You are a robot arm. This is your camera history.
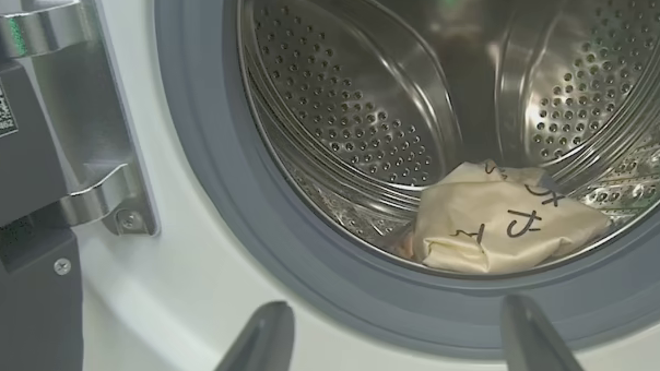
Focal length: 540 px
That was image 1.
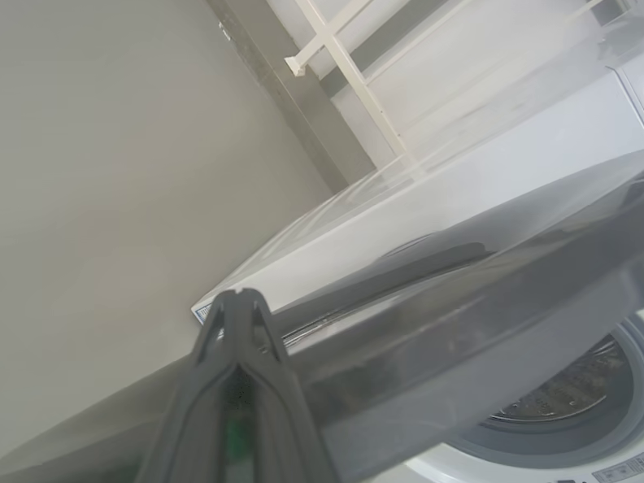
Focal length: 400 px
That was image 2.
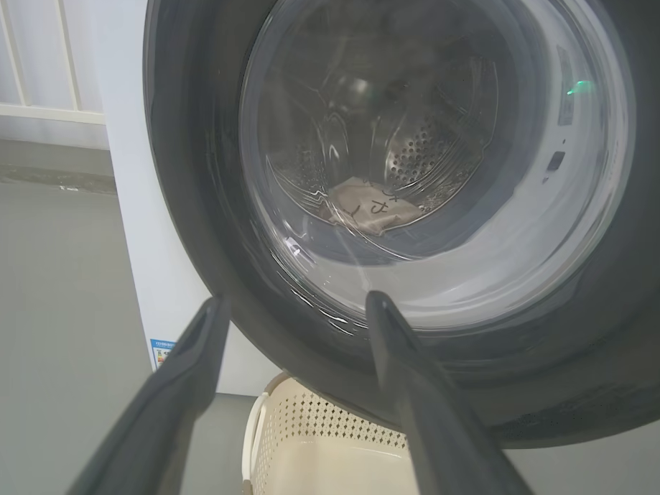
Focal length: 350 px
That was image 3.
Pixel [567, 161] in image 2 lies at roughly 0.440 m from the camera.
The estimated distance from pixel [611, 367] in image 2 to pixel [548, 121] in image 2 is 0.331 m.
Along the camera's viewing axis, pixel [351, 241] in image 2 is 0.544 m out.
